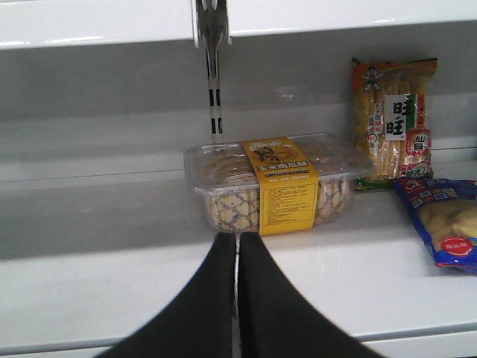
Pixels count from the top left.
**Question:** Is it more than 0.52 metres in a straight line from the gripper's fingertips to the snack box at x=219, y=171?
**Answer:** nope

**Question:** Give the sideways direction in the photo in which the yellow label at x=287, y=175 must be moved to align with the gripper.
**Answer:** left

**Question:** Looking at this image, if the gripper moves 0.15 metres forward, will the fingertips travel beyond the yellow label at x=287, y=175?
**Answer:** nope

